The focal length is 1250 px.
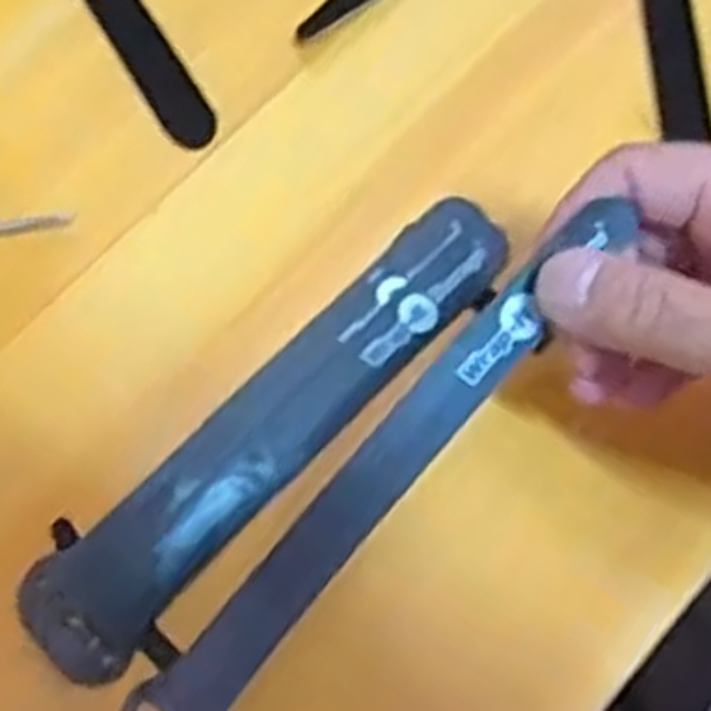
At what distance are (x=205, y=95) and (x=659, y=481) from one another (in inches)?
7.96

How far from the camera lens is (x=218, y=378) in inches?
16.31

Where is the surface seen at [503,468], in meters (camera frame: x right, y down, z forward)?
(0.048, 0.036, 0.419)

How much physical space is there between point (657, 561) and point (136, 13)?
261 mm

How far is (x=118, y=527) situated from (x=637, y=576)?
16.6 cm

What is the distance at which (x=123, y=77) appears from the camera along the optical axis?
1.446ft

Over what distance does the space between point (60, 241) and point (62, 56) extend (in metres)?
0.072

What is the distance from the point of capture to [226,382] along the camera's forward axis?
1.360 feet

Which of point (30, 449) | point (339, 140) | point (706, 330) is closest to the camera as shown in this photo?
point (706, 330)

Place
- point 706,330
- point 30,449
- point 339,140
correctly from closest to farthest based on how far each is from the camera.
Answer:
point 706,330 < point 30,449 < point 339,140

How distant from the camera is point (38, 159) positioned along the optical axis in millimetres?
425

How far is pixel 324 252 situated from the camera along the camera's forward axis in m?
0.431

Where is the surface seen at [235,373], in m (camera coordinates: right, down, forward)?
(-0.040, 0.006, 0.416)

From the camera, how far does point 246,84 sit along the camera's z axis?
0.443 metres

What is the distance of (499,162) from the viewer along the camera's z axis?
1.438 feet

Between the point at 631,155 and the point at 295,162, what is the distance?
0.422ft

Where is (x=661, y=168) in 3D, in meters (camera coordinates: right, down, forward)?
(0.083, -0.051, 0.348)

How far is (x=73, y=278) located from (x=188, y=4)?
0.381 ft

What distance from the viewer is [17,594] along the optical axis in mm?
379

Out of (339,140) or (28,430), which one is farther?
(339,140)

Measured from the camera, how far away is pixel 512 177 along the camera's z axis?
437mm

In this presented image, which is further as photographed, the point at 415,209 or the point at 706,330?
the point at 415,209
